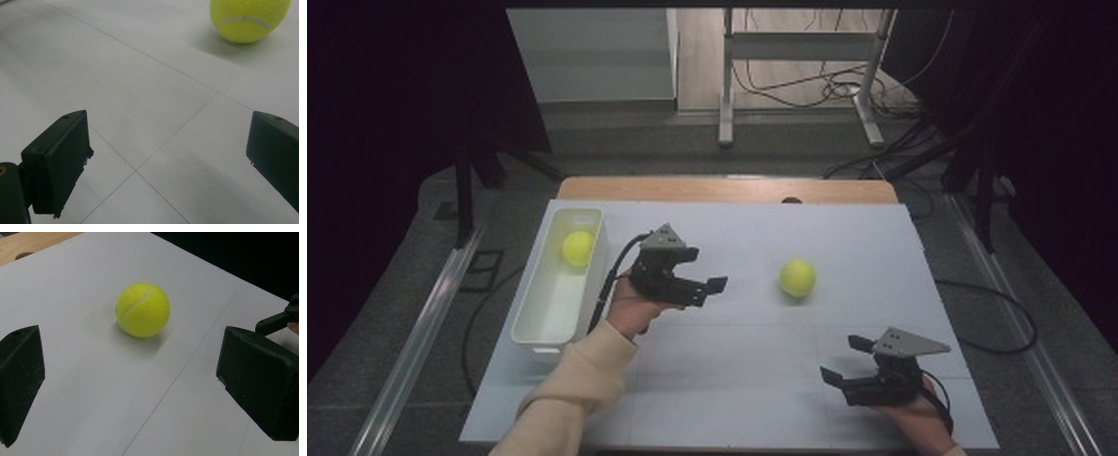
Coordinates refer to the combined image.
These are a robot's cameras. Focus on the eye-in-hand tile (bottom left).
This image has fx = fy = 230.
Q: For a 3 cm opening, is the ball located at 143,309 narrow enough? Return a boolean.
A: False
